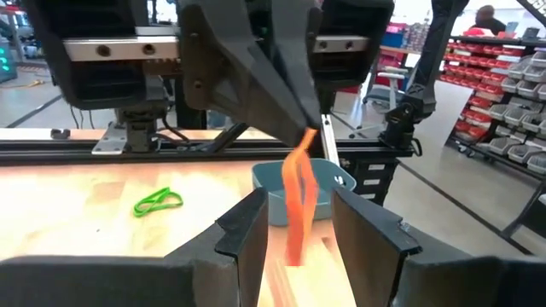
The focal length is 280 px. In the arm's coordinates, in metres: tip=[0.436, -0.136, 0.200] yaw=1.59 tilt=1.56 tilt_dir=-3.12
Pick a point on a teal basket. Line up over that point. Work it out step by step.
Teal basket: pixel (266, 170)
Going straight down, the gripper lands at: (300, 204)
Error right in the image ≈ -0.013 m
Error up in the image ≈ 0.325 m
Image right, in the arm's axes = (cos(yaw), sin(yaw)) = (cos(1.59), sin(1.59)) = (-0.019, 1.000)
Image up, in the arm's axes = (-sin(yaw), cos(yaw)) = (-1.000, -0.019)
Move = error right × image right + error up × image up = -0.013 × (-0.019, 1.000) + 0.325 × (-1.000, -0.019) = (-0.325, -0.019) m
Goal = tip + move = (0.436, -0.136) + (-0.325, -0.019) = (0.111, -0.155) m
Distance to move = √((-0.325)² + (-0.019)²) = 0.326 m
Lined up before moving (within 0.02 m)? 0.326 ≥ 0.02, so no
